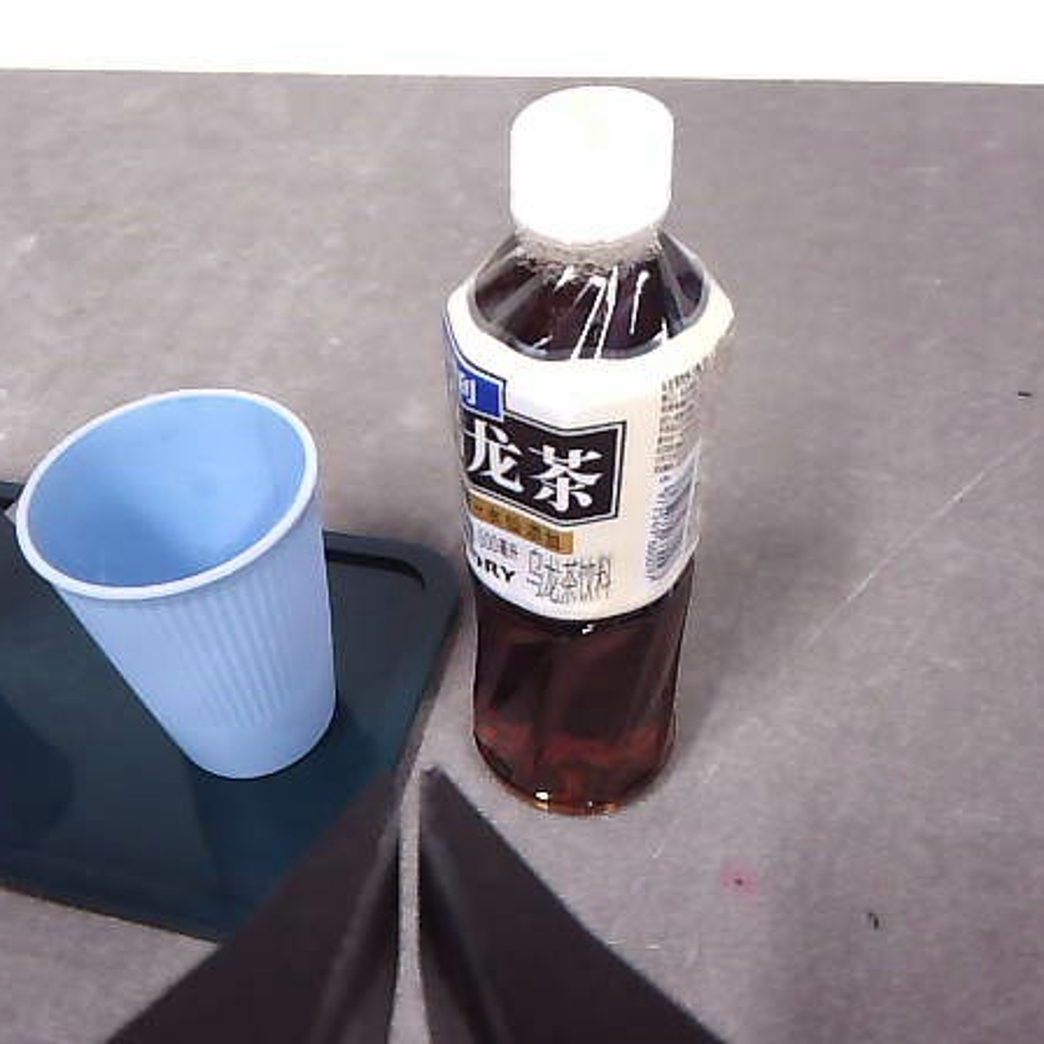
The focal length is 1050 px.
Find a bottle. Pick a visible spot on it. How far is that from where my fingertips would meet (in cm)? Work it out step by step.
Where the fingertips would meet: pixel (411, 808), depth ≈ 12.3 cm
Bottle: pixel (588, 332), depth ≈ 20.4 cm
Ahead = object depth - fingertip depth = 20.4 - 12.3 = 8.1 cm
Right of the fingertips ≈ 3.5 cm
Down from the fingertips ≈ -7.3 cm
Straight-line distance = √(ahead² + right² + down²) = √(8.1² + 3.5² + (-7.3)²) = 11.5 cm
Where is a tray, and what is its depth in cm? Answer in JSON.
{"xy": [15, 770], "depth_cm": 35.5}
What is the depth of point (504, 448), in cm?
22.5
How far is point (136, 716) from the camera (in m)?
0.364
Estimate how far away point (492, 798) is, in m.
0.336
